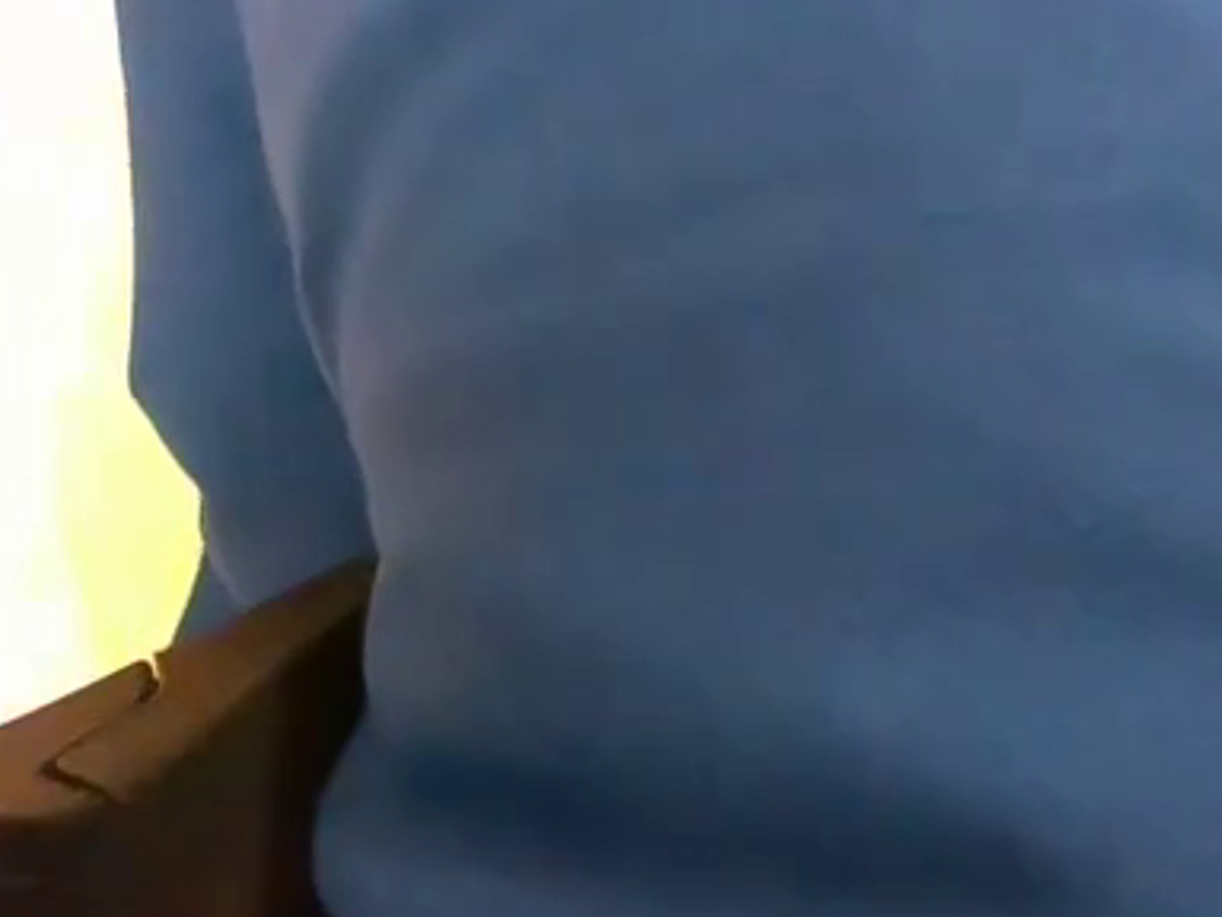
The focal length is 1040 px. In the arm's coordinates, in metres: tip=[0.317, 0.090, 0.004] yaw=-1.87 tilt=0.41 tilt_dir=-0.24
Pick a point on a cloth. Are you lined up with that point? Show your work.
Cloth: at (863, 791)
Spot straight below the gripper: (865, 579)
Gap right in the picture ≈ -0.003 m
Gap up in the picture ≈ -0.006 m
Picture right, in the arm's axes = (cos(yaw), sin(yaw)) = (cos(-1.87), sin(-1.87)) = (-0.295, -0.956)
Picture up, in the arm's axes = (-sin(yaw), cos(yaw)) = (0.956, -0.295)
Move = gap right · picture right + gap up · picture up = -0.003 · (-0.295, -0.956) + (-0.006) · (0.956, -0.295) = (-0.005, 0.005) m
New position = tip + move = (0.317, 0.090) + (-0.005, 0.005) = (0.312, 0.095) m
Distance to move = √((-0.005)² + 0.005²) = 0.007 m
Lined up (within 0.02 m)? 0.007 < 0.02, so yes
